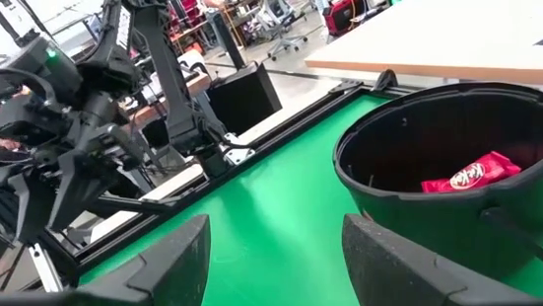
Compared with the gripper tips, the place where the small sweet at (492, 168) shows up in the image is higher.
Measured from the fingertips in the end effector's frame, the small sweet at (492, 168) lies 0.234 m to the right, 0.049 m down and 0.204 m forward.
